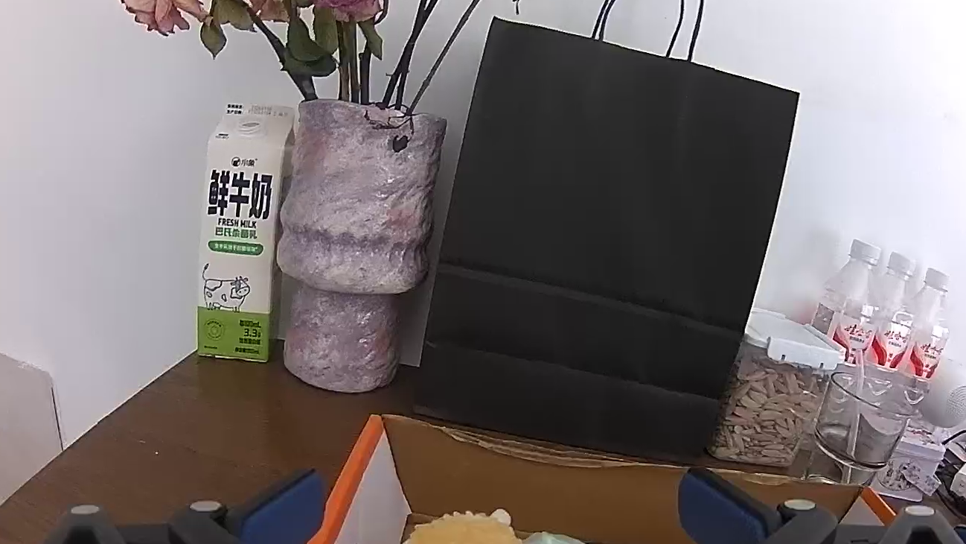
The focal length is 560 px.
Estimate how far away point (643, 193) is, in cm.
41.0
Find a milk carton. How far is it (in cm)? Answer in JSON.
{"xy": [248, 153], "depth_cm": 42.7}
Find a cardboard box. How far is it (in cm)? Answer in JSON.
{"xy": [405, 473], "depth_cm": 31.7}
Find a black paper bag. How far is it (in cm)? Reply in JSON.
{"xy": [617, 184], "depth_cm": 41.0}
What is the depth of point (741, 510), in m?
0.104
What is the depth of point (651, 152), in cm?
40.1
